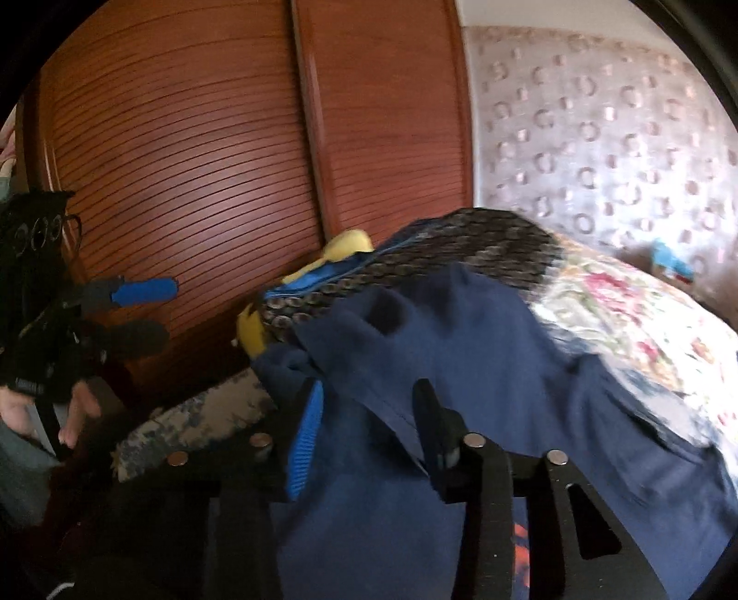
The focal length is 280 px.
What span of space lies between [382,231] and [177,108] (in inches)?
28.03

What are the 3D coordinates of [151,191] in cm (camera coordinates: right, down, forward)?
(-45.6, -26.6, 44.1)

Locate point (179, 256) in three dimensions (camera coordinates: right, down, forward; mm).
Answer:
(-429, -140, 553)

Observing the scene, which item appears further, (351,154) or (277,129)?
(351,154)

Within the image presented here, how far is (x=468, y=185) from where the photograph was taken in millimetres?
1122

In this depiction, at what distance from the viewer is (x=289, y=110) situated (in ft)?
1.828

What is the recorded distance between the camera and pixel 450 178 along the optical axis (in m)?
1.029

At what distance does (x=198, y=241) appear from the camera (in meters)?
0.570

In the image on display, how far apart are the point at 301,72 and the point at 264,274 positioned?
549 mm

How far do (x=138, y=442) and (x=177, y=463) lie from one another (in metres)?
0.234

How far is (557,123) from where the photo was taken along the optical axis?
1.235 metres

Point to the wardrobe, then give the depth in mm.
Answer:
[193, 138], 450 mm

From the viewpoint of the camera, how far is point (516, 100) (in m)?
1.355

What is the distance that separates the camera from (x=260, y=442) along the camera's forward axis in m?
0.071

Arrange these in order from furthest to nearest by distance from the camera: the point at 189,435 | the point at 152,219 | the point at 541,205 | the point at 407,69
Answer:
the point at 541,205
the point at 407,69
the point at 152,219
the point at 189,435

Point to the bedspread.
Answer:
[636, 323]

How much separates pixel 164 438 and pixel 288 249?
0.612 meters

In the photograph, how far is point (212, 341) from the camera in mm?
695

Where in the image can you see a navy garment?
[415, 333]

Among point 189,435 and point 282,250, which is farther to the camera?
point 282,250
